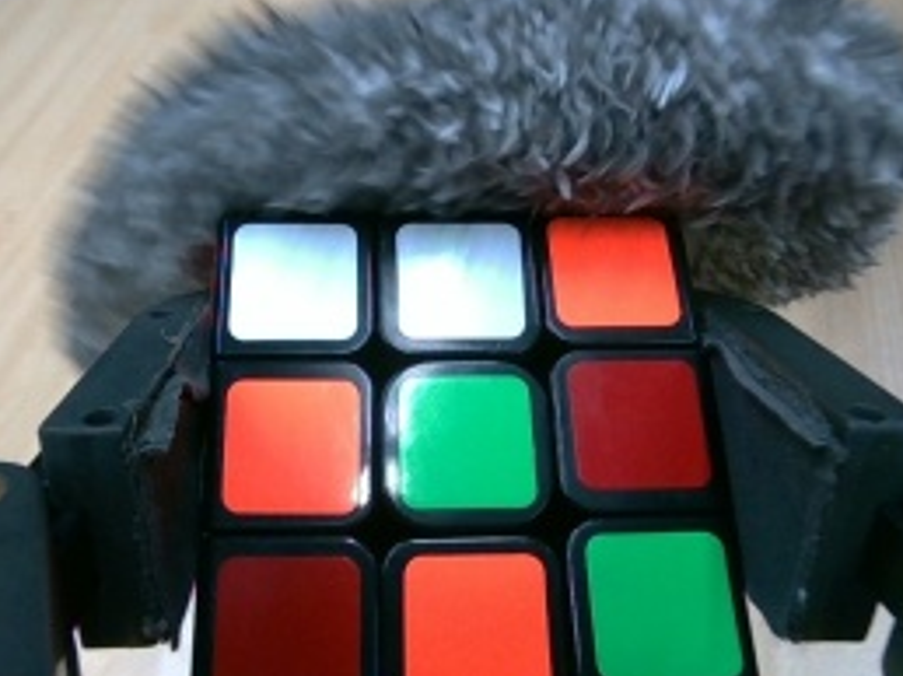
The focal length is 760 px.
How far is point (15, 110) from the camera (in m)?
0.439
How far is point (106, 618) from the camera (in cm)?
7.6
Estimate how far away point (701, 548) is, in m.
0.083
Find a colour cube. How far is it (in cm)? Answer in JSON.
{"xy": [467, 555], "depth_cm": 8.3}
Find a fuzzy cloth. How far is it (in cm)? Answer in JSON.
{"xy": [663, 78], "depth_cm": 10.1}
